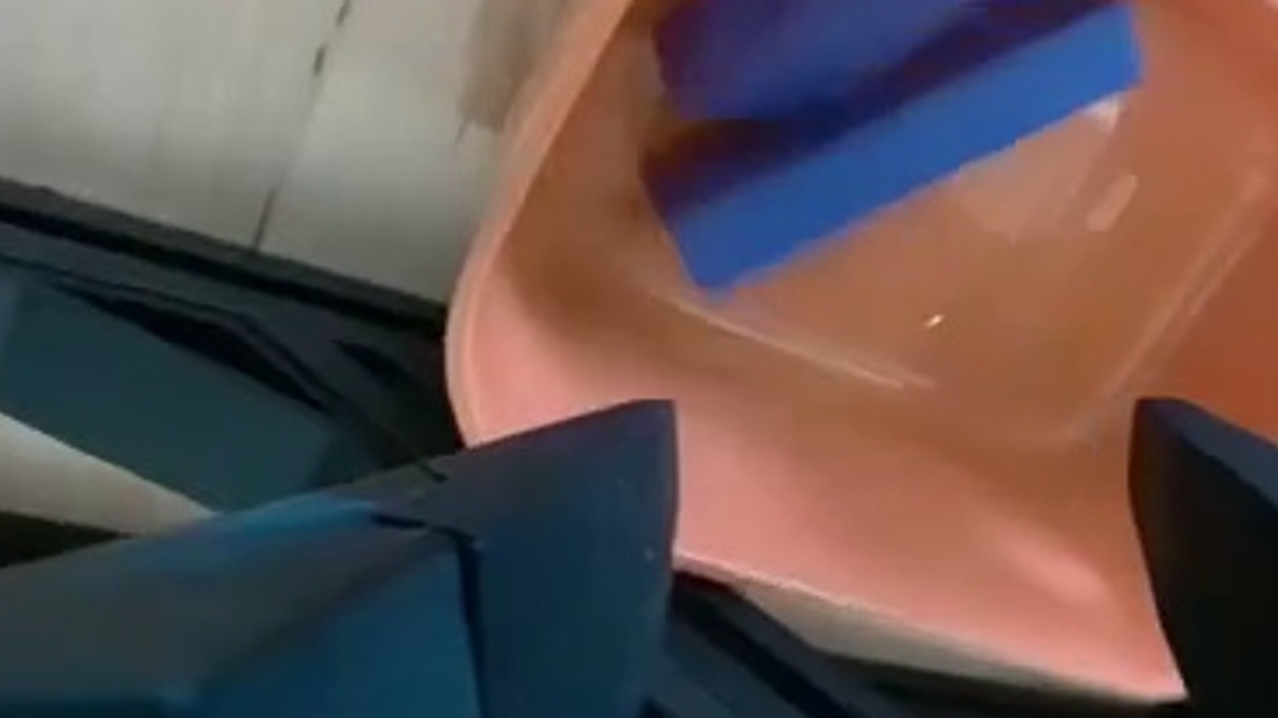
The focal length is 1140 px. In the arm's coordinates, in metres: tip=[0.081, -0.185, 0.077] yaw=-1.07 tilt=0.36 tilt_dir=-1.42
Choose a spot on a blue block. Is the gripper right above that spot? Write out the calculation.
Blue block: pixel (796, 176)
Where the gripper would land: (725, 198)
Offset right in the image ≈ 0.011 m
Offset up in the image ≈ 0.003 m
Image right, in the arm's axes = (cos(yaw), sin(yaw)) = (cos(-1.07), sin(-1.07)) = (0.480, -0.877)
Image up, in the arm's axes = (-sin(yaw), cos(yaw)) = (0.877, 0.480)
Move = offset right × image right + offset up × image up = 0.011 × (0.480, -0.877) + 0.003 × (0.877, 0.480) = (0.008, -0.008) m
Goal = tip + move = (0.081, -0.185) + (0.008, -0.008) = (0.089, -0.193) m
Length of the move = √(0.008² + (-0.008)²) = 0.011 m
Lined up (within 0.02 m)? 0.011 < 0.02, so yes
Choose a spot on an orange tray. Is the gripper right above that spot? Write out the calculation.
Orange tray: pixel (1262, 215)
Where the gripper would land: (725, 198)
Offset right in the image ≈ 0.103 m
Offset up in the image ≈ -0.021 m
Image right, in the arm's axes = (cos(yaw), sin(yaw)) = (cos(-1.07), sin(-1.07)) = (0.480, -0.877)
Image up, in the arm's axes = (-sin(yaw), cos(yaw)) = (0.877, 0.480)
Move = offset right × image right + offset up × image up = 0.103 × (0.480, -0.877) + (-0.021) × (0.877, 0.480) = (0.031, -0.100) m
Goal = tip + move = (0.081, -0.185) + (0.031, -0.100) = (0.112, -0.285) m
Length of the move = √(0.031² + (-0.100)²) = 0.105 m
Lined up (within 0.02 m)? 0.105 ≥ 0.02, so no
